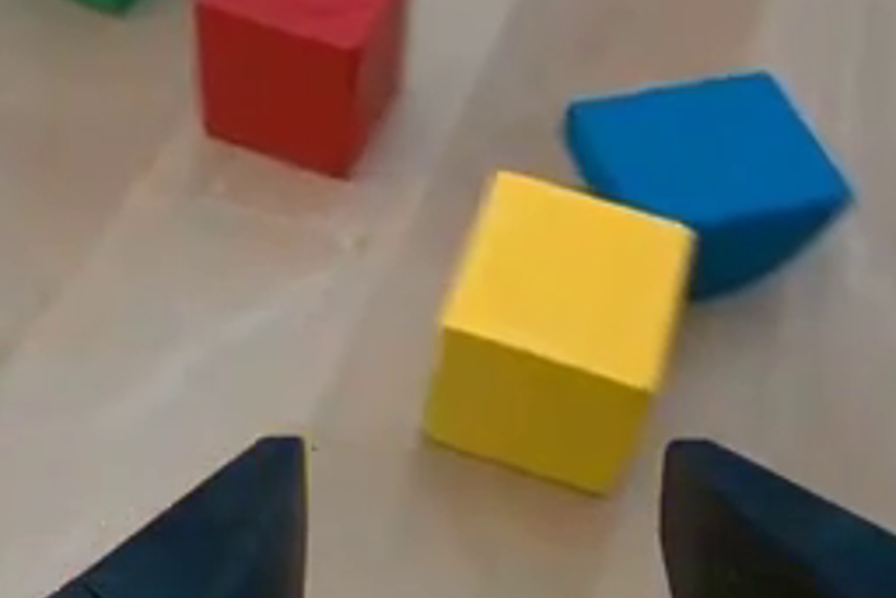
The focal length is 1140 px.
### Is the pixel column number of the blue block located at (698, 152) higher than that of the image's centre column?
yes

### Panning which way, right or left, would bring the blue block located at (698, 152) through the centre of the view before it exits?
right

